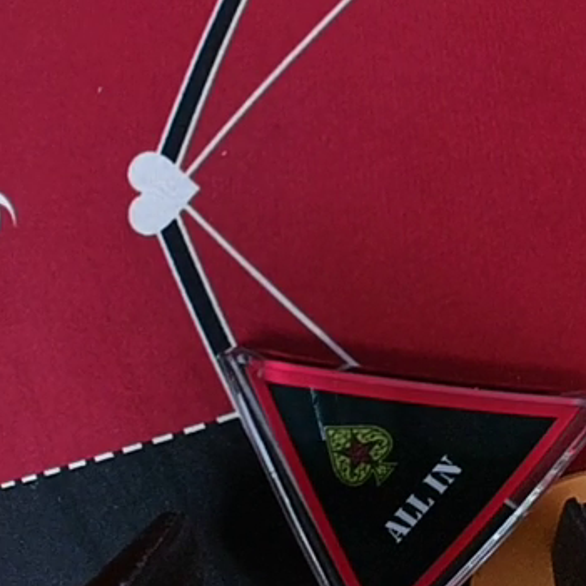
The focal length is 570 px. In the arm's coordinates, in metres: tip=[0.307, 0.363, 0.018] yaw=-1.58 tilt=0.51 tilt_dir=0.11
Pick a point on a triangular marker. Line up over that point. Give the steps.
Triangular marker: at (401, 478)
Spot straight below the gripper: (378, 530)
Gap right in the image ≈ 0.004 m
Gap up in the image ≈ 0.011 m
Image right, in the arm's axes = (cos(yaw), sin(yaw)) = (cos(-1.58), sin(-1.58)) = (-0.009, -1.000)
Image up, in the arm's axes = (-sin(yaw), cos(yaw)) = (1.000, -0.009)
Move = gap right × image right + gap up × image up = 0.004 × (-0.009, -1.000) + 0.011 × (1.000, -0.009) = (0.011, -0.004) m
New position = tip + move = (0.307, 0.363) + (0.011, -0.004) = (0.318, 0.359) m
Length of the move = √(0.011² + (-0.004)²) = 0.012 m
Already lined up (within 0.02 m)? 0.012 < 0.02, so yes
